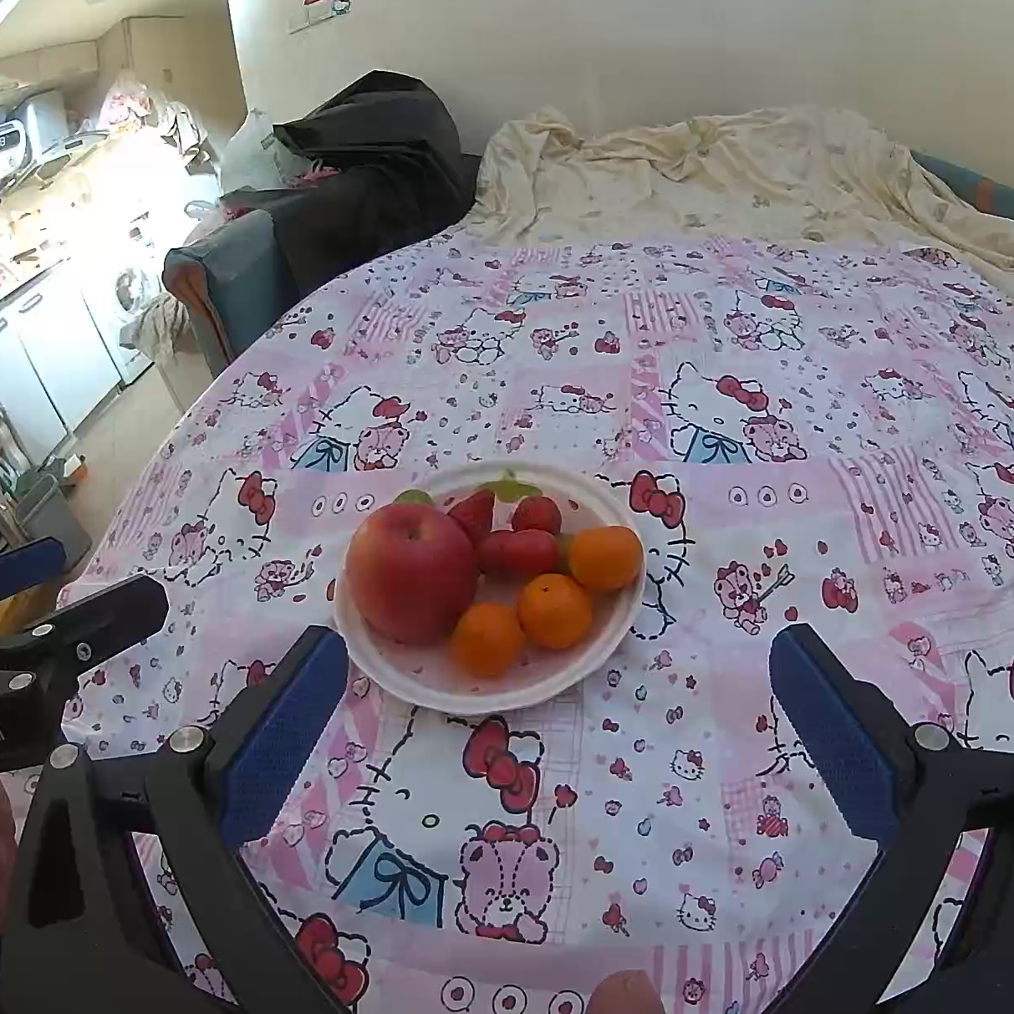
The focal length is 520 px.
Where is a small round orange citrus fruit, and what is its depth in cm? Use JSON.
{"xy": [603, 559], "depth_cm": 28.7}
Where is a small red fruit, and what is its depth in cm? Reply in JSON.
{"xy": [538, 513], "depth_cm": 34.2}
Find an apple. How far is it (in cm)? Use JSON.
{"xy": [409, 559], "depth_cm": 27.3}
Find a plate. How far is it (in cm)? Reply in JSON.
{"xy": [422, 676], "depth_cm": 27.9}
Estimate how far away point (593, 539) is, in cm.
29.5
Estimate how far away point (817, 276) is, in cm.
64.6
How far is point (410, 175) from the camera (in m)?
1.020
